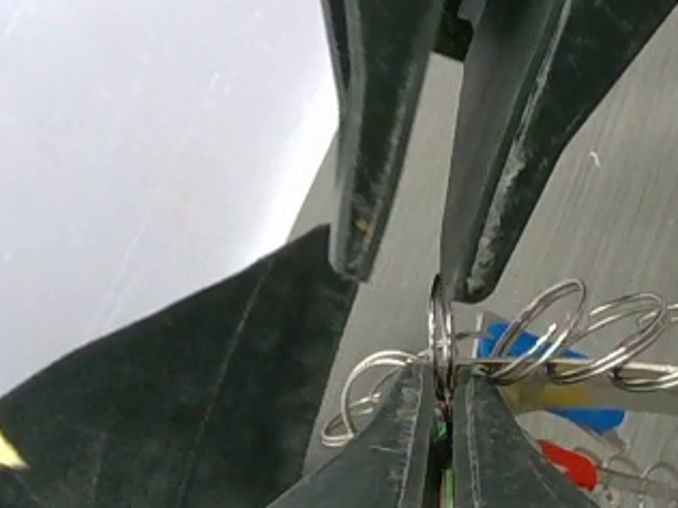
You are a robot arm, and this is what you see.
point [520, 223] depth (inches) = 5.2
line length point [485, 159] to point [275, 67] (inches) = 23.2
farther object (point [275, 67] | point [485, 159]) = point [275, 67]
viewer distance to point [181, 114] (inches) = 26.4
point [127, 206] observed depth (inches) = 25.8
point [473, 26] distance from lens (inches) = 6.8
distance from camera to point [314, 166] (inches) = 28.2
